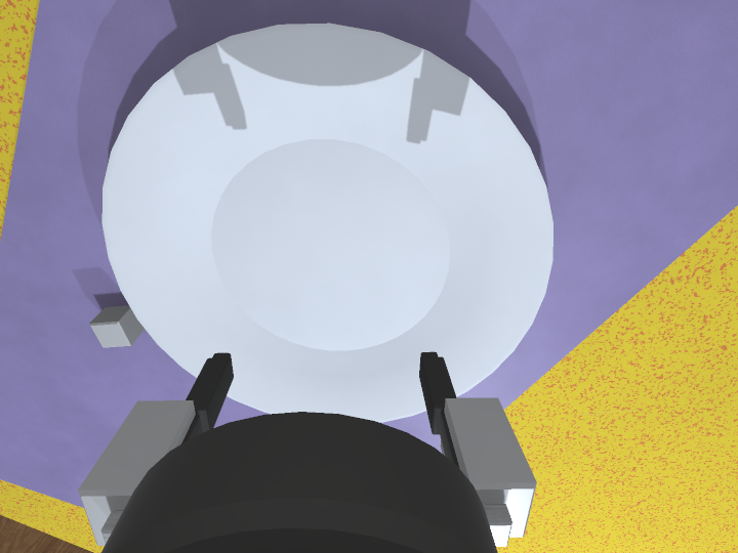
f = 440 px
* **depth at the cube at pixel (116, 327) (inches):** 11.5
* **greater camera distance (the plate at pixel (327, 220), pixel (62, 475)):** pixel (62, 475)
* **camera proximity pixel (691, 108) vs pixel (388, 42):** pixel (388, 42)
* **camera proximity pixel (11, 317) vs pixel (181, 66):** pixel (181, 66)
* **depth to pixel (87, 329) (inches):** 12.7
